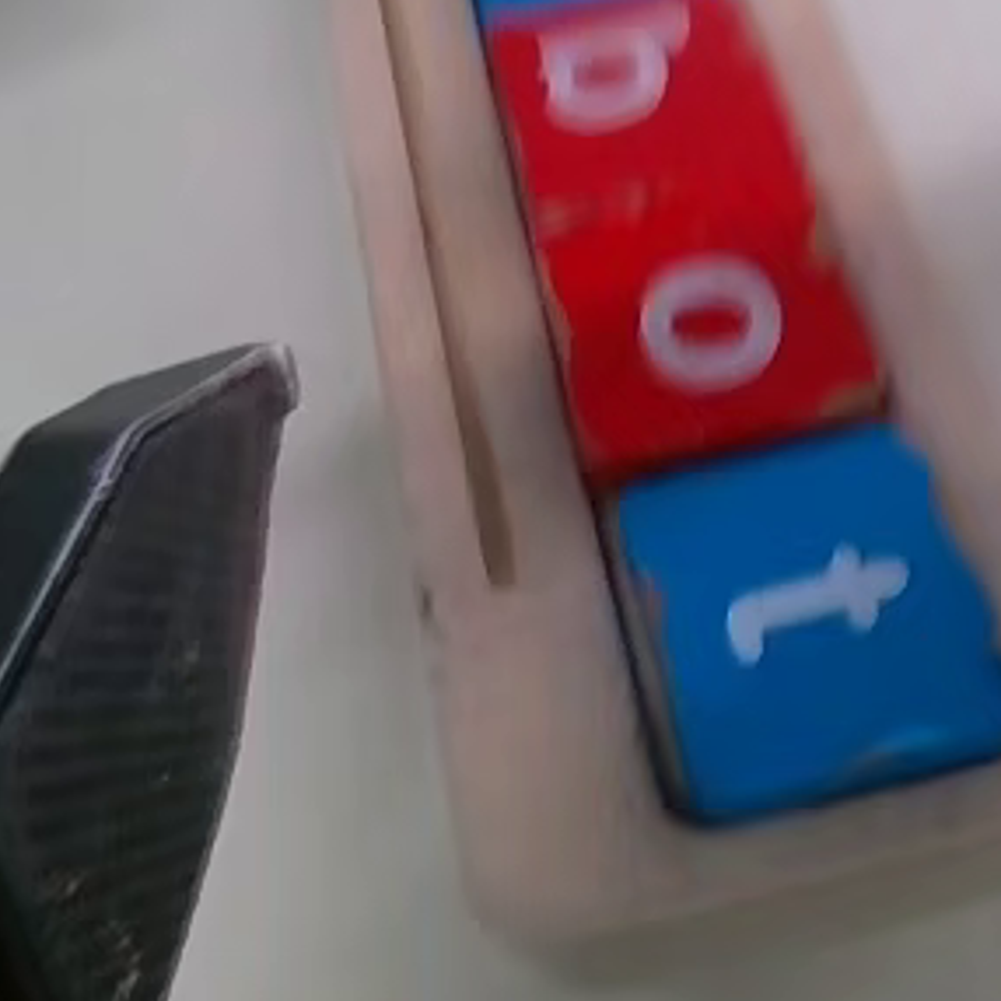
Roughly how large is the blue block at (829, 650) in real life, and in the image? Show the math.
Real size ≈ 2.9 cm
Edge pixels: (777, 450), (864, 785)
Size in pixels = √((864 - 777)² + (785 - 450)²) = 346 px
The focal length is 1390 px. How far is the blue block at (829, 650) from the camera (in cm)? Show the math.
Depth = focal length · real size / size in pixels = 1390 · 2.9 / 346 = 11.7 cm
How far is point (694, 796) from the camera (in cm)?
11.0
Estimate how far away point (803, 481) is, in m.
0.123
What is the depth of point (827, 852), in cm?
11.3
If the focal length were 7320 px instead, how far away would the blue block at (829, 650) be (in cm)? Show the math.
Depth = focal length · real size / size in pixels = 7320 · 2.9 / 346 = 61.4 cm
